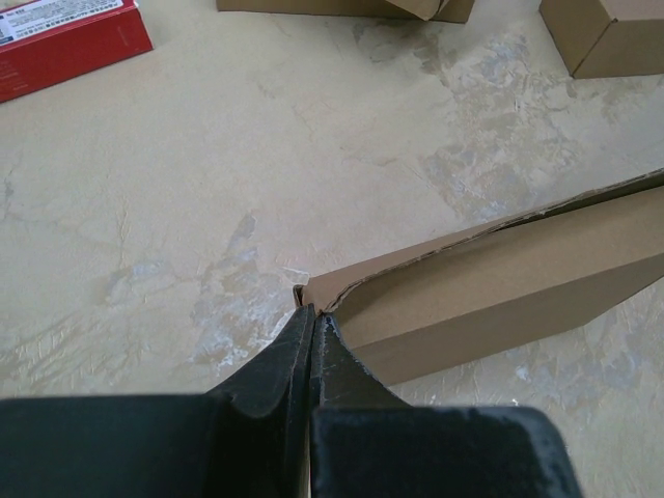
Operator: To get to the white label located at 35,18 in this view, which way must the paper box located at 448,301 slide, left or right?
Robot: Left
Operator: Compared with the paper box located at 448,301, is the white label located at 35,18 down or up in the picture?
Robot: Up
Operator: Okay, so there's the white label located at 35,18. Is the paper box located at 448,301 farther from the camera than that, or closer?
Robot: Closer
